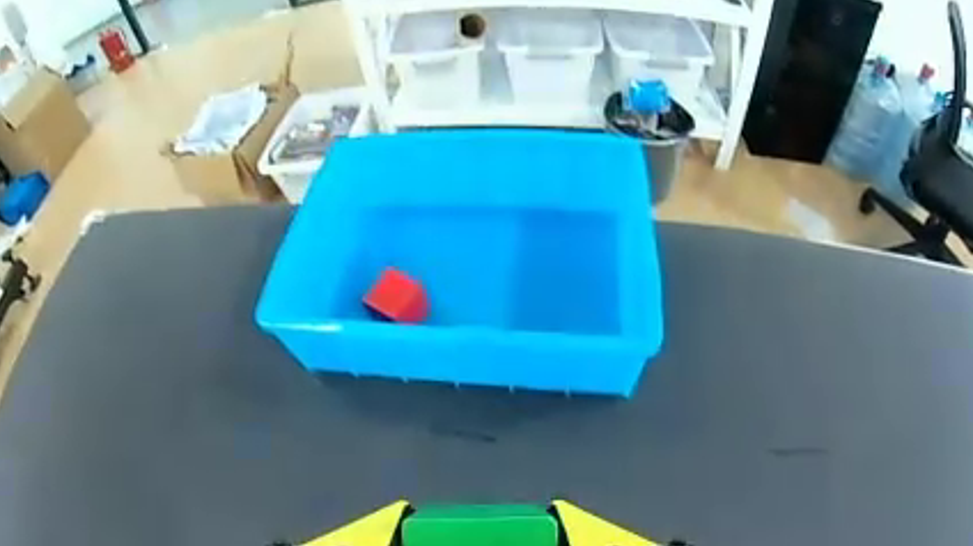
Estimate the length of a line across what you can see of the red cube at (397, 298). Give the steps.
Physical span ≈ 3.9 cm
Edge pixels: (375, 285), (427, 316)
Span in pixels = √((427 - 375)² + (316 - 285)²) = 61 px
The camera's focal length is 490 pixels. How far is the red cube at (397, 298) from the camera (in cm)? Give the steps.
Distance = focal length · physical span / span in pixels = 490 · 3.9 / 61 = 31.3 cm
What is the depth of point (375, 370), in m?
0.30
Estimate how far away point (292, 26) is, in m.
2.28
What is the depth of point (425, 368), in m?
0.28
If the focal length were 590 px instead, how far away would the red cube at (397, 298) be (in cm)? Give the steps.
Distance = focal length · physical span / span in pixels = 590 · 3.9 / 61 = 37.7 cm
